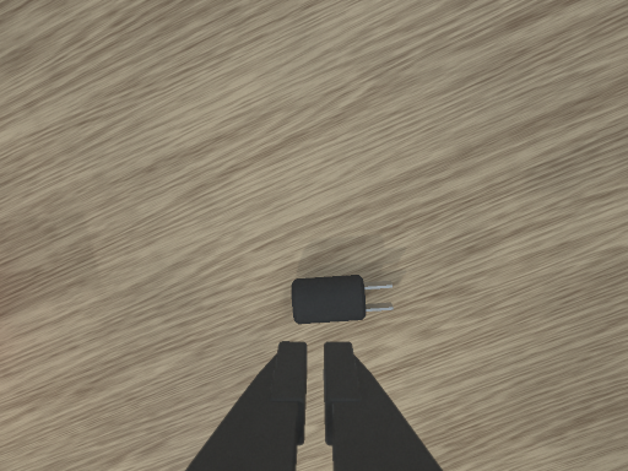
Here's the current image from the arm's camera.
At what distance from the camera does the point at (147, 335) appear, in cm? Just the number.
24.4
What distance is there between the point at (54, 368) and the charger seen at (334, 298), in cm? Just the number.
17.6
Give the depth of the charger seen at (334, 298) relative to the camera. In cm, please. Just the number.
21.4
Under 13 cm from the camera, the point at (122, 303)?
no
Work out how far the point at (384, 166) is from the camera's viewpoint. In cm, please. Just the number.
21.7
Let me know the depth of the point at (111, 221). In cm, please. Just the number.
22.6
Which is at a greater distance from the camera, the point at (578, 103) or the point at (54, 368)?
point at (54, 368)
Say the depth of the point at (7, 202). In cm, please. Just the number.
22.4
